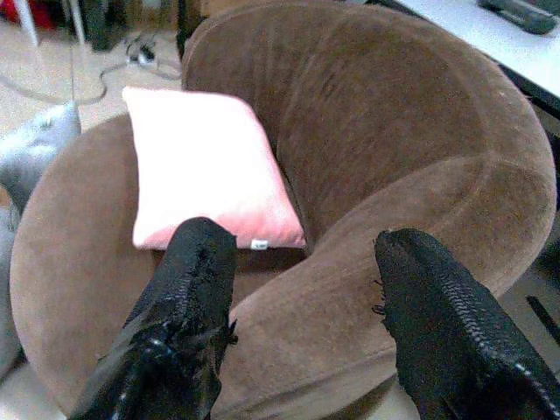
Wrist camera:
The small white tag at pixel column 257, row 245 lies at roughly 22.3 in from the camera.
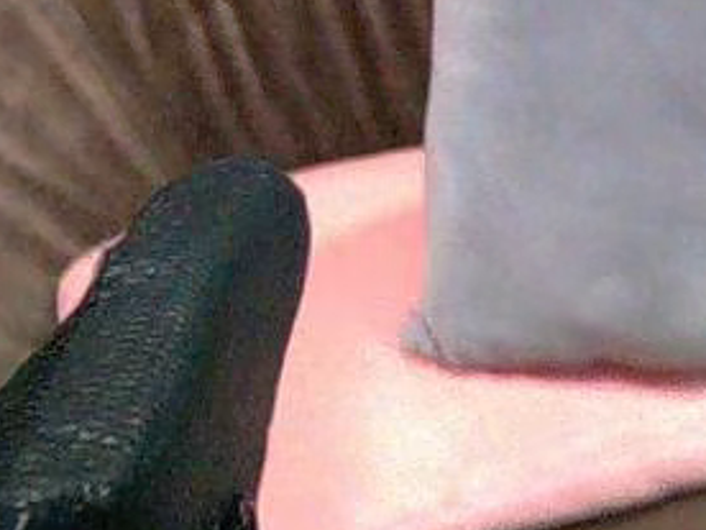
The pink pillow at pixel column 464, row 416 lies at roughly 19.2 in from the camera.
